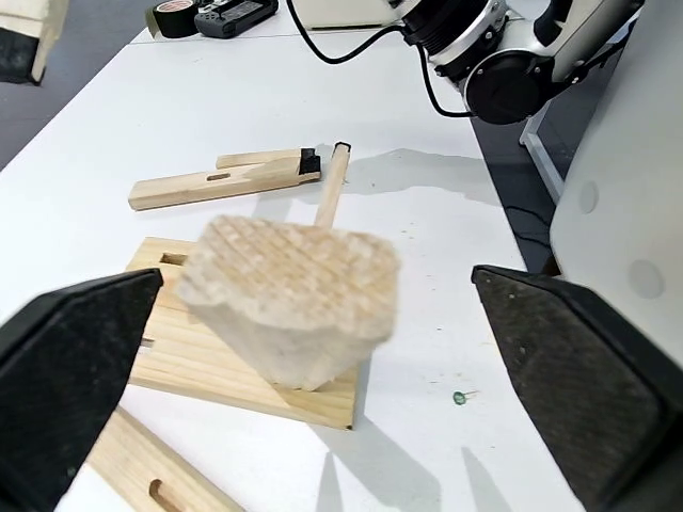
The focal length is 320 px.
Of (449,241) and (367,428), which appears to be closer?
(367,428)

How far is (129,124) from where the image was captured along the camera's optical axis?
1.503ft

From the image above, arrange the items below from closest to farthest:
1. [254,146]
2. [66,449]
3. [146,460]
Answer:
[66,449], [146,460], [254,146]

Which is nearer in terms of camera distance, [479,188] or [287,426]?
[287,426]

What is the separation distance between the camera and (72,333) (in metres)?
0.064

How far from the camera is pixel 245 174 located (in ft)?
1.139

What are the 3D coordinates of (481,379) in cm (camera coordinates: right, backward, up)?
(10.0, -22.6, -7.7)

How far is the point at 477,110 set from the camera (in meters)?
0.313

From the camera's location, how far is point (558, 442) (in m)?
0.066

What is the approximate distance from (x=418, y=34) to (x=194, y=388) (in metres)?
0.337

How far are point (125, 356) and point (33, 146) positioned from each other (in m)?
0.544

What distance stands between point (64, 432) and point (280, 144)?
0.397 meters

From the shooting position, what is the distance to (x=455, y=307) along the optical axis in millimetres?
260

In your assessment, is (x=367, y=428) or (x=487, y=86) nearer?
(x=367, y=428)

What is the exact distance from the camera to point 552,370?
0.218ft

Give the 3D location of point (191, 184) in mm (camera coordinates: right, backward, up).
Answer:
(-155, -343, 90)

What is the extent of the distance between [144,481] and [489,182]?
38.4cm

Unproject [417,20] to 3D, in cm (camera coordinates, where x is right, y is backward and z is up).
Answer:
(6.8, -27.6, 21.2)

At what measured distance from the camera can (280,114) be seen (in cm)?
45.0

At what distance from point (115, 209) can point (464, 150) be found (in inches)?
15.67

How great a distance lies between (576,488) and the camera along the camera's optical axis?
0.060 m

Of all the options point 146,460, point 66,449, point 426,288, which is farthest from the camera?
point 426,288

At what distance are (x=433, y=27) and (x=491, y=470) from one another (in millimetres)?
338
